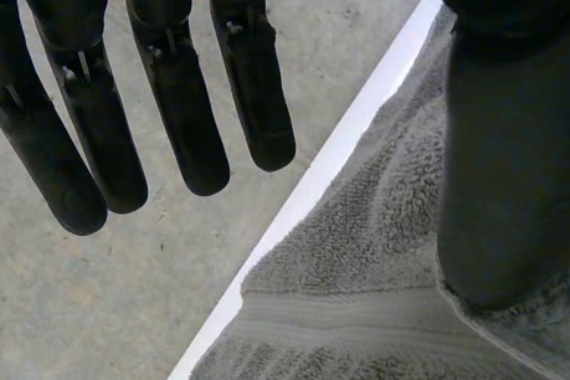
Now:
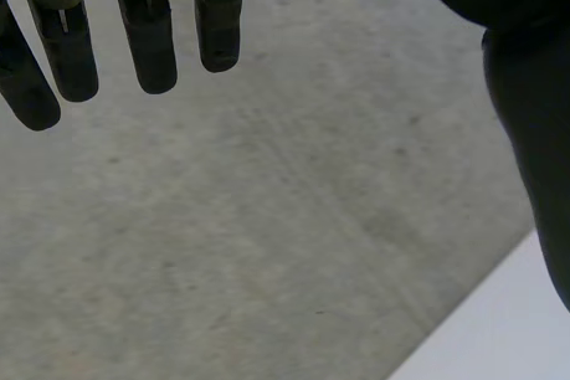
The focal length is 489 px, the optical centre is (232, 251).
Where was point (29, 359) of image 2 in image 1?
[36, 250]
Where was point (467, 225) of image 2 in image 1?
[321, 83]
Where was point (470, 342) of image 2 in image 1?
[325, 164]
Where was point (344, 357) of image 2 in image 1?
[251, 197]
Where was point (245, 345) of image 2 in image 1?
[180, 206]
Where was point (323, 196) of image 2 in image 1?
[211, 87]
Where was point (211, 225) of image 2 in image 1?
[135, 127]
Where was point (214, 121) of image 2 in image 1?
[116, 48]
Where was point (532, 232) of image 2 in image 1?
[369, 77]
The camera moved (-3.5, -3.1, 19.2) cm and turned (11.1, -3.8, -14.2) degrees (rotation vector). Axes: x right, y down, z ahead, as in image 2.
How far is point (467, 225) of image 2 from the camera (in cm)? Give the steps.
Same point in image 1: (321, 83)
Lens distortion: small
Without the rotation = (321, 83) rotated by (-11.1, 3.8, 14.2) degrees = (377, 210)
Disparity in x = 377 - 467 = -90 px
Pixels from centre = 377 - 232 = 145 px
Depth = (focal length * move right - pixels from centre * move ahead) / disparity = (489 * (-3.5) - 145 * 19.2) / (-90) = (-1711.5 - 2784) / (-90) = -4495.5 / (-90) = 50.0 cm
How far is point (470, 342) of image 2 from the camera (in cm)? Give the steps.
Same point in image 1: (325, 164)
Lens distortion: small
Without the rotation = (325, 164) rotated by (-11.1, 3.8, 14.2) degrees = (365, 288)
Disparity in x = 365 - 470 = -105 px
Pixels from centre = 365 - 232 = 133 px
Depth = (focal length * move right - pixels from centre * move ahead) / disparity = (489 * (-3.5) - 133 * 19.2) / (-105) = (-1711.5 - 2553.6) / (-105) = -4265.1 / (-105) = 40.6 cm
